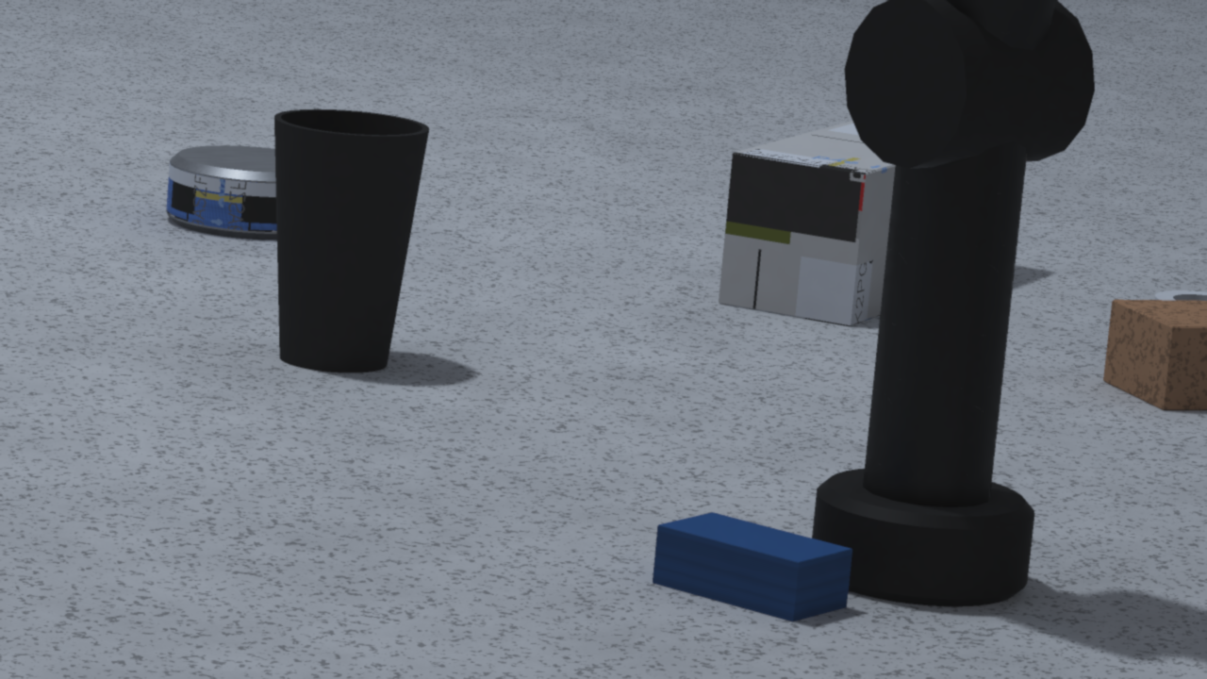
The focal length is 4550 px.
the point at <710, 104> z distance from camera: 2.92 m
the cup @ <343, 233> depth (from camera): 2.00 m
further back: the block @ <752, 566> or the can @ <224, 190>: The can
